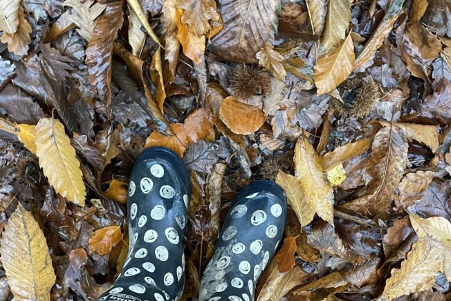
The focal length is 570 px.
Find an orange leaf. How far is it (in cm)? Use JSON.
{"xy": [183, 133], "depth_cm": 83.8}
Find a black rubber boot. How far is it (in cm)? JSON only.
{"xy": [154, 239], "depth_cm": 83.8}
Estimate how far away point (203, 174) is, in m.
0.878
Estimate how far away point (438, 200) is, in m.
0.846
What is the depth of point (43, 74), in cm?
77.6
